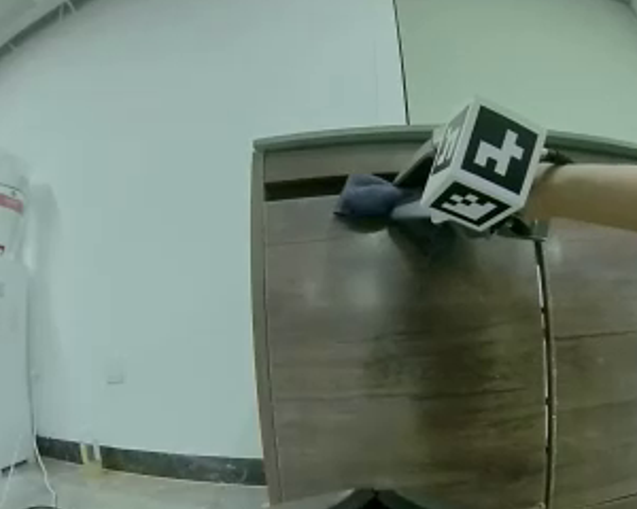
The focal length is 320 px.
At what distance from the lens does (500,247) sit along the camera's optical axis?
38.4 centimetres

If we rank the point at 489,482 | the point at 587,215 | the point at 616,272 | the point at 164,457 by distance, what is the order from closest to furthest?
the point at 587,215, the point at 489,482, the point at 616,272, the point at 164,457

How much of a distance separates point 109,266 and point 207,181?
1.600 feet

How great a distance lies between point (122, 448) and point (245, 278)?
79.0cm

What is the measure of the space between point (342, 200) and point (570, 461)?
468 millimetres

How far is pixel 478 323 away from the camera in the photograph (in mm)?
364

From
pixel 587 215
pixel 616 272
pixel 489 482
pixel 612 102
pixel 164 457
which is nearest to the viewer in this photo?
pixel 587 215

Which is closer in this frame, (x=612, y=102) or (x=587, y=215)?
(x=587, y=215)

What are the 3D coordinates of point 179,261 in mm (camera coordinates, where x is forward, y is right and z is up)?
(1076, -473, -13)

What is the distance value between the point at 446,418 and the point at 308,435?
0.591ft

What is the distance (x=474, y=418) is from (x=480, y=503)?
4.88 inches

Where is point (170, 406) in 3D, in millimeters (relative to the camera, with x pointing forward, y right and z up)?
(959, -514, -485)

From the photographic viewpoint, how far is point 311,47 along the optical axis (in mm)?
1216

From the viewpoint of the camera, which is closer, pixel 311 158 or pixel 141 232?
pixel 311 158

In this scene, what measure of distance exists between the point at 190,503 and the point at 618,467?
103.6 centimetres

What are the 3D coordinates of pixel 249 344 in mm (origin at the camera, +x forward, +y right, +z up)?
(958, -218, -272)

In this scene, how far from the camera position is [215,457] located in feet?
2.901

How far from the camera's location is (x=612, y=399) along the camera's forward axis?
11.73 inches

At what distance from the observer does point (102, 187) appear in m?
1.234

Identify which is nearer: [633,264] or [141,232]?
[633,264]

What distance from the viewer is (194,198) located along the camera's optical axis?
3.693 feet

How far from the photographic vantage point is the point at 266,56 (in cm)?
124.1

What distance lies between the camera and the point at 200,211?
3.633ft
